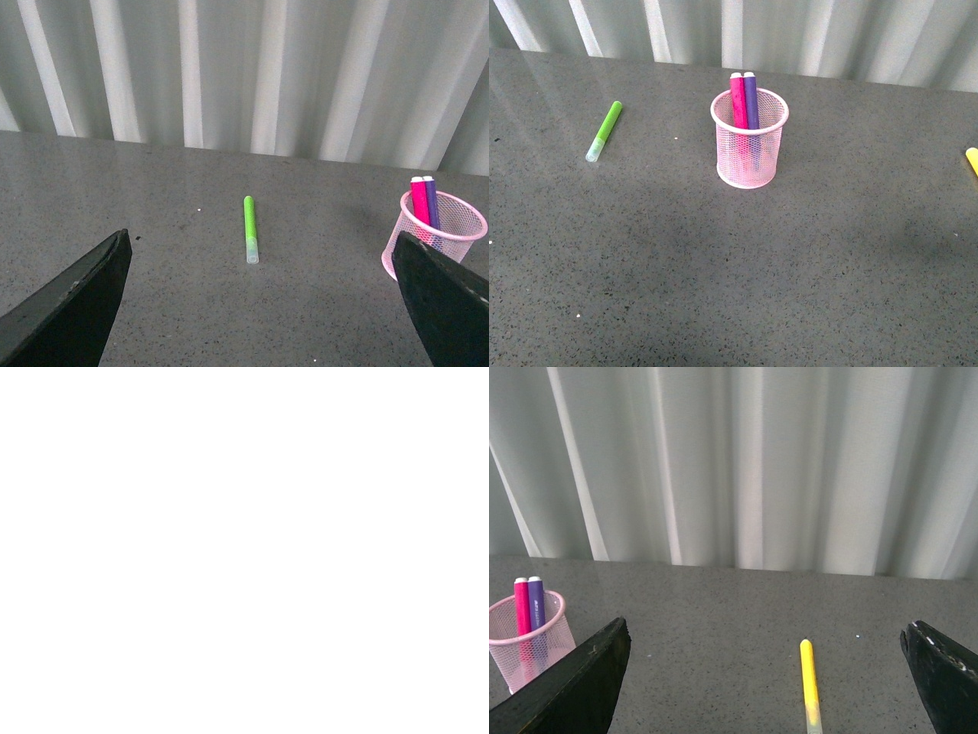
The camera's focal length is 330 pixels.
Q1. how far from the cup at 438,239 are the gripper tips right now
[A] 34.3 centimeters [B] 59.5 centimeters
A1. [A]

